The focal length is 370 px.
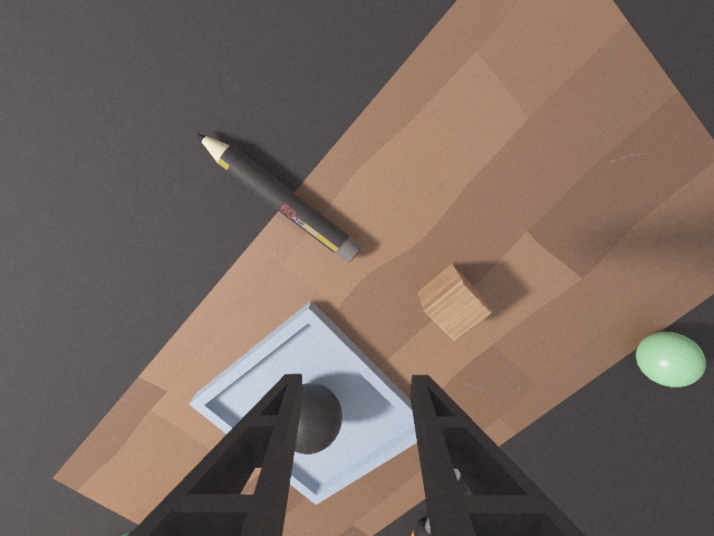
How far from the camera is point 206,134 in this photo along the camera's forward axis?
190 millimetres

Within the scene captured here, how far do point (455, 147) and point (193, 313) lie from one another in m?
0.178

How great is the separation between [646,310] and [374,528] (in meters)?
0.250

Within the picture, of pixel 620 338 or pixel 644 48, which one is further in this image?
pixel 620 338

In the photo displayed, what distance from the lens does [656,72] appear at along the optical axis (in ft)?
0.578

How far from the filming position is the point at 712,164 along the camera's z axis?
0.191m

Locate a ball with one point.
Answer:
(318,419)

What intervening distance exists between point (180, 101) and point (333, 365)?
0.169 m

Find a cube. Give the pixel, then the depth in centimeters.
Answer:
[453,303], 19.3 centimeters

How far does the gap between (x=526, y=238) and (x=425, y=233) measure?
0.183ft

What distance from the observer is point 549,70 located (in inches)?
6.96

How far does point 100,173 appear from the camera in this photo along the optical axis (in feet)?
0.649

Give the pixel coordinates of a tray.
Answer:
(330, 366)

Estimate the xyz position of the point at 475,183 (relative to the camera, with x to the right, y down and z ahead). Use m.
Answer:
(0.063, -0.044, 0.196)

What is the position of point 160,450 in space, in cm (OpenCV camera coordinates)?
(-14.1, 13.1, 26.8)

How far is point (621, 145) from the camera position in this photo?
7.41 inches

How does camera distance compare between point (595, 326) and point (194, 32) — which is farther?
point (595, 326)

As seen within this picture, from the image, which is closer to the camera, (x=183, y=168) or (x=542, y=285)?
(x=183, y=168)

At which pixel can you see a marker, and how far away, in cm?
(281, 198), 18.8 cm

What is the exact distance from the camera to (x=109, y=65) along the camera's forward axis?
0.588 feet

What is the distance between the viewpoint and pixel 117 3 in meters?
0.170
